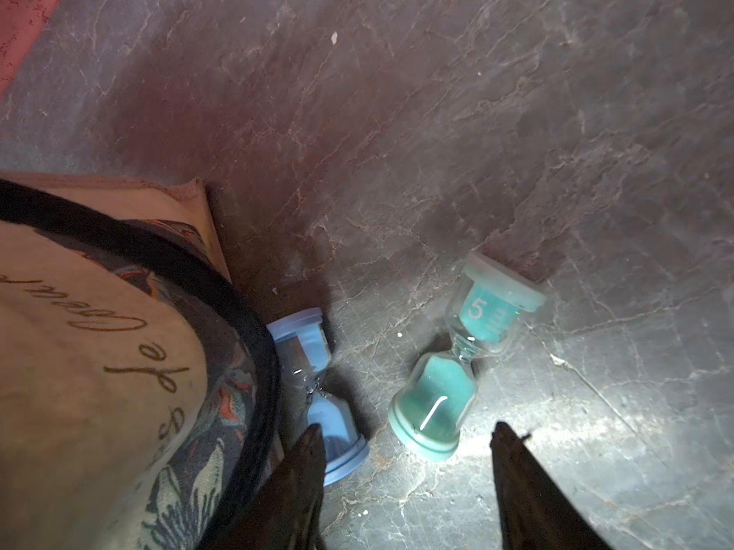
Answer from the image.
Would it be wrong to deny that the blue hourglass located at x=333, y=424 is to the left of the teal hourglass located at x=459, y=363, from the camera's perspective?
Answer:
yes
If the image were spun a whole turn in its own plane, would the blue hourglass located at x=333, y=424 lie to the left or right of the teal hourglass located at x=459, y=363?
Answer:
left
